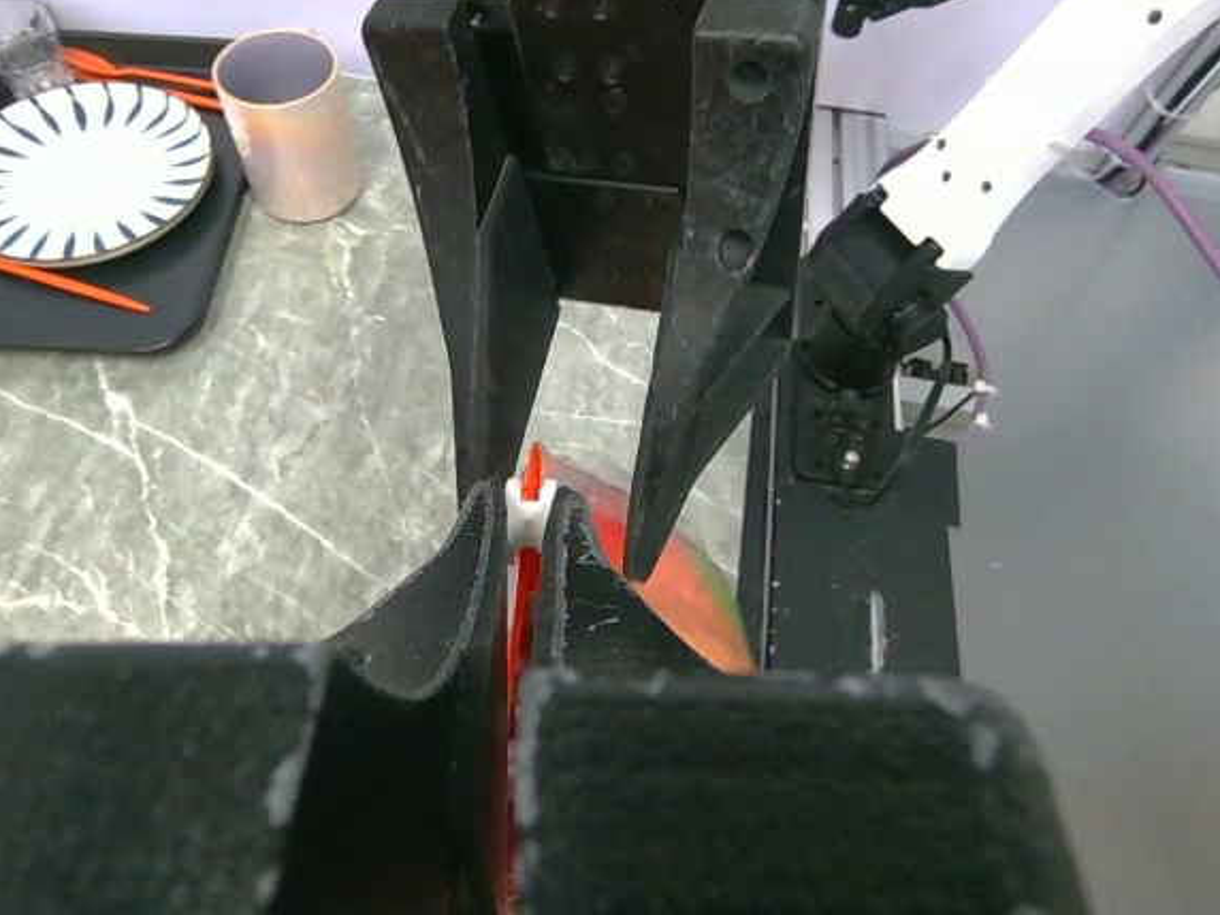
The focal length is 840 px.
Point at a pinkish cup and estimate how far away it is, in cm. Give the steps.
Position in the image: (291, 124)
Edges: (262, 32), (324, 218)
Span in pixels = √((324 - 262)² + (218 - 32)²) = 196 px
Physical span ≈ 13.8 cm
Depth = focal length · physical span / span in pixels = 840 · 13.8 / 196 = 59.1 cm
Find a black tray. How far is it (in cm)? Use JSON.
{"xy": [22, 310], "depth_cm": 59.8}
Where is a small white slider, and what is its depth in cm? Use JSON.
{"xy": [527, 506], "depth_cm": 13.3}
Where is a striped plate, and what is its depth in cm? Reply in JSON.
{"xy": [75, 165], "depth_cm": 66.7}
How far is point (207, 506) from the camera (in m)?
0.529
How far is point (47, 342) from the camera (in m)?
0.580
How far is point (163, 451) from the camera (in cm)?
54.7
